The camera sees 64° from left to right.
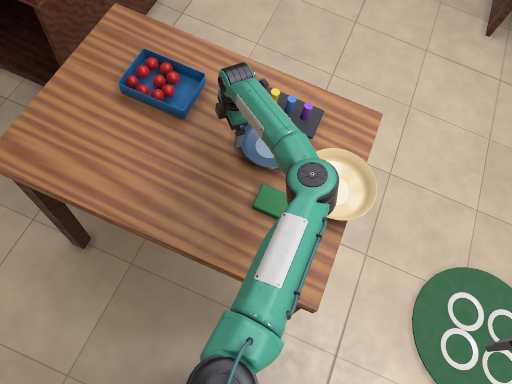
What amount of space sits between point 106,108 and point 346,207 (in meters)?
0.778

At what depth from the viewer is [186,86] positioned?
1302mm

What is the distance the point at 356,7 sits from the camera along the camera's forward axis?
273.3 cm

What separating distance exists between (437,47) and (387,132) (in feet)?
2.699

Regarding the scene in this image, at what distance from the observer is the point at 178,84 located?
1.302 meters

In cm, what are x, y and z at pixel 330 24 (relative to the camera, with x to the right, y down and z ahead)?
(48.2, -108.4, 263.6)

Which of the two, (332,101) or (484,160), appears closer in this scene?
(332,101)

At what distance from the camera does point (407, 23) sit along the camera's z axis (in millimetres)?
2732

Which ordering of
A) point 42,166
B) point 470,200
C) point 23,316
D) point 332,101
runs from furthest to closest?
point 470,200
point 23,316
point 332,101
point 42,166

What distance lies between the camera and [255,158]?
121.3 centimetres

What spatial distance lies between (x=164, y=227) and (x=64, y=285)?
93.6cm

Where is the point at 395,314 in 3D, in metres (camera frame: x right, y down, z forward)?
(0.651, 0.572, 1.900)

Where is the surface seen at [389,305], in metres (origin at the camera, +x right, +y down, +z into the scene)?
(0.627, 0.533, 1.914)

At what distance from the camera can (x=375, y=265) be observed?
198.8 centimetres

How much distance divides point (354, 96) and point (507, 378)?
63.57 inches

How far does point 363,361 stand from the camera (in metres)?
1.795

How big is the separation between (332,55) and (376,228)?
3.727 ft

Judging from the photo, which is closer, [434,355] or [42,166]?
[42,166]

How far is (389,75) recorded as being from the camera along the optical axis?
2517 millimetres

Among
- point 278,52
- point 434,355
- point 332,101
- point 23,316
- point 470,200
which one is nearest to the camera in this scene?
point 332,101

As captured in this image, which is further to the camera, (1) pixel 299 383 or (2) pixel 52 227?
(2) pixel 52 227

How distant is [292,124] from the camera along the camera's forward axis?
873 mm

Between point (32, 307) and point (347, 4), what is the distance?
100.41 inches
